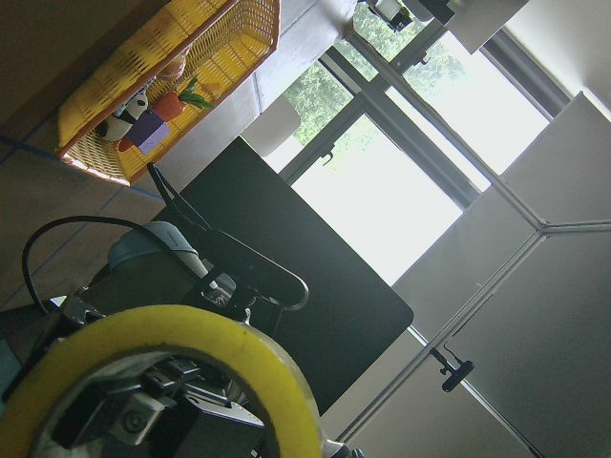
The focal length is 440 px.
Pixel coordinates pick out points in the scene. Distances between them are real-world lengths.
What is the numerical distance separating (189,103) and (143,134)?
0.146 metres

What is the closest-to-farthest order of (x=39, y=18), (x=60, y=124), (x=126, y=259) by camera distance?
1. (x=126, y=259)
2. (x=39, y=18)
3. (x=60, y=124)

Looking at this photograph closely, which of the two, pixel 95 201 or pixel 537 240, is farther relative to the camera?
pixel 537 240

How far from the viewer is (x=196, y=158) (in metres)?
1.272

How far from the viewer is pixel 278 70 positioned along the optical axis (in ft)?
4.023

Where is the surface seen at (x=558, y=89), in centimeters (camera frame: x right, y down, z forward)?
(164.0, -92.8, 288.1)

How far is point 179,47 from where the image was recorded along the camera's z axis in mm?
577

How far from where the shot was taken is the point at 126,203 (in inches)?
43.36

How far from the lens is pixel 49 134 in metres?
0.626

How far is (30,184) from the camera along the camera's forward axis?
687 mm

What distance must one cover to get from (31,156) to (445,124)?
1.203 meters

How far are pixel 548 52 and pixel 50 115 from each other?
294.1cm

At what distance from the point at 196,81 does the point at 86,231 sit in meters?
0.459

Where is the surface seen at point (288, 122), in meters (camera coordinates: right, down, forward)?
(-0.100, -0.635, 2.584)

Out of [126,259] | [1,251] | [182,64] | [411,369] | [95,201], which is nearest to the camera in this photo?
[126,259]

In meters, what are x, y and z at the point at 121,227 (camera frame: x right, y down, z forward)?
(-0.495, -0.011, 1.193)

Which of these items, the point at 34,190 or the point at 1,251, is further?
the point at 1,251

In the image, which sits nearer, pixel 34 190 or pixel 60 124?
pixel 60 124

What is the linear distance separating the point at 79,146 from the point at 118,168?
0.488ft

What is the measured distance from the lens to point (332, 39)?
1421 mm

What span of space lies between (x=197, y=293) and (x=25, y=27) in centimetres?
34.5

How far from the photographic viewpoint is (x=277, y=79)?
4.232 feet

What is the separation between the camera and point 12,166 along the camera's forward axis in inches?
24.31
